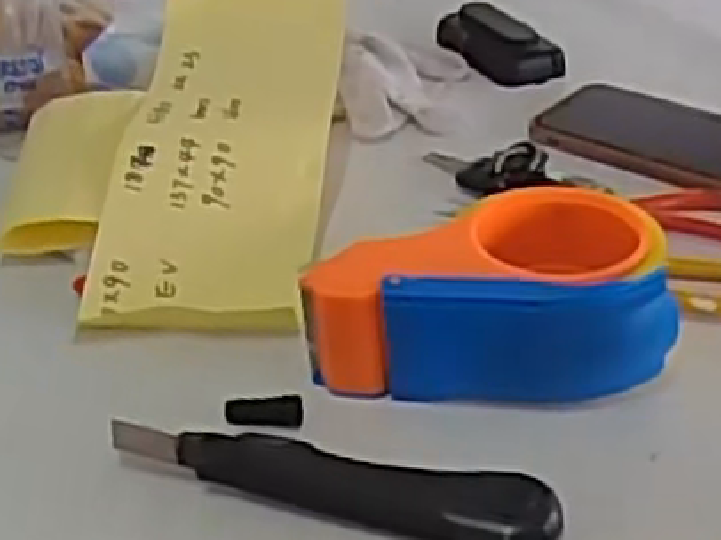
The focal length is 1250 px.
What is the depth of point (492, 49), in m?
0.86
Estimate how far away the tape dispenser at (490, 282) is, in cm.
57.2
